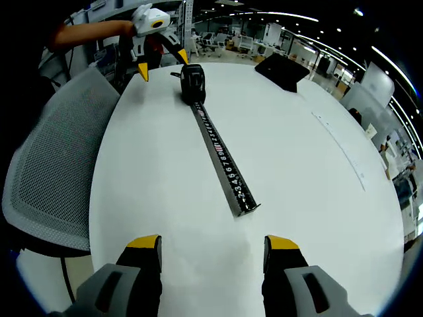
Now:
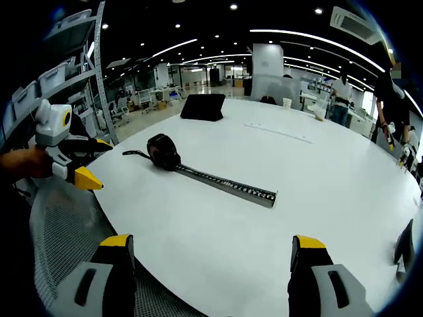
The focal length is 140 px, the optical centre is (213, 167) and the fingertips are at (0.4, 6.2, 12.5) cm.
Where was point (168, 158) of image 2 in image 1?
[190, 90]
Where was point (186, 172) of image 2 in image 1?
[198, 113]
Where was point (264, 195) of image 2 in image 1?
[242, 194]
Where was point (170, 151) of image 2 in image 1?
[193, 84]
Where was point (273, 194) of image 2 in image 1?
[253, 203]
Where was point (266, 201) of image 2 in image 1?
[236, 205]
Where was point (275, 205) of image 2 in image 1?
[246, 217]
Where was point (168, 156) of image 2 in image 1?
[191, 87]
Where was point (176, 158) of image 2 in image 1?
[200, 94]
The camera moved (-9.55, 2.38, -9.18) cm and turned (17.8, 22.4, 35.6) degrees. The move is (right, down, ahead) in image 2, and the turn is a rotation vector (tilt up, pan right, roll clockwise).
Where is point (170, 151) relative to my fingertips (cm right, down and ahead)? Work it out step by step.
In image 1: (193, 84)
Lens distortion: too large to triangulate
Depth by eye ≈ 32.8 cm
Right of the camera ≈ -10.6 cm
Down from the camera ≈ -3.9 cm
Offset = (right, down, depth) - fingertips = (-10.6, -3.9, 32.8) - (0.4, 6.2, 12.5) = (-11.0, -10.1, 20.3) cm
If I closed now, would that point be between the fingertips? no
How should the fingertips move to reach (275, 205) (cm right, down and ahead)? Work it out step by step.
In image 1: (246, 217)
Lens distortion: small
Corrected for the turn = (246, 217) rotated by (-17.8, -22.4, -35.6) degrees = (234, 250)
Disparity in y = 250 - 205 = 45 px
Pixels from centre = 250 - 167 = 83 px
Depth = (focal length · move down - pixels from centre · move ahead) / disparity = (140 · 2.38 - 83 · (-9.18)) / 45 = (333.2 - (-761.94)) / 45 = 1095.14 / 45 = 24.3 cm
Right of the camera ≈ 12.0 cm
Down from the camera ≈ 7.2 cm
Offset = (right, down, depth) - fingertips = (12.0, 7.2, 24.3) - (0.4, 6.2, 12.5) = (11.6, 1.0, 11.8) cm
If I closed now, would that point be between the fingertips? no
